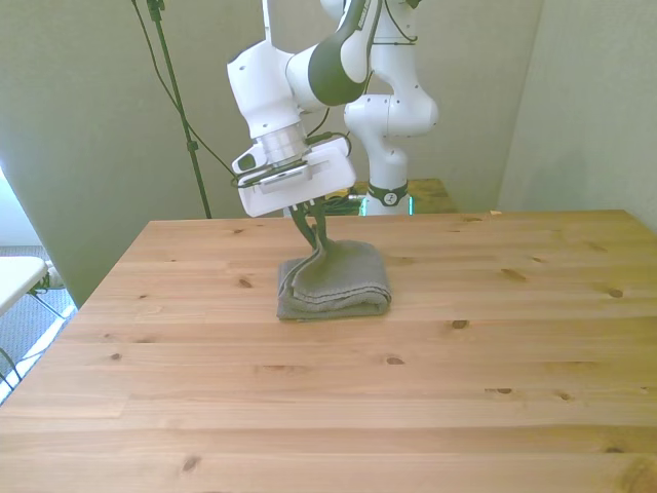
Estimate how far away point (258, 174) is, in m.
0.67
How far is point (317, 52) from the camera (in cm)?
59.7
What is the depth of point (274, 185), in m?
0.69
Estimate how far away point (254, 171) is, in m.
0.67
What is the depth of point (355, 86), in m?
0.62
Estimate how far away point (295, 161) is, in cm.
66.2
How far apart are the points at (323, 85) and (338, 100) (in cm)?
3.2
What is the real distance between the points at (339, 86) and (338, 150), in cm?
9.7
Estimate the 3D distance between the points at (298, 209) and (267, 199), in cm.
5.5
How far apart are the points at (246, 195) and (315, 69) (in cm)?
23.4
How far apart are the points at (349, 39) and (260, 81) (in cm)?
14.8
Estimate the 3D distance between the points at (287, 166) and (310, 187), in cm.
5.2
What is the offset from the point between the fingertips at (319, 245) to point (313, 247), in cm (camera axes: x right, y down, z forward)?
-1.1, 0.2, -1.0
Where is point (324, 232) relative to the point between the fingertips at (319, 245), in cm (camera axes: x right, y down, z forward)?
1.0, -2.4, -1.8
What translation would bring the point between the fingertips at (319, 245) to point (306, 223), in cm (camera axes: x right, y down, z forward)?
-2.4, -4.0, -1.5
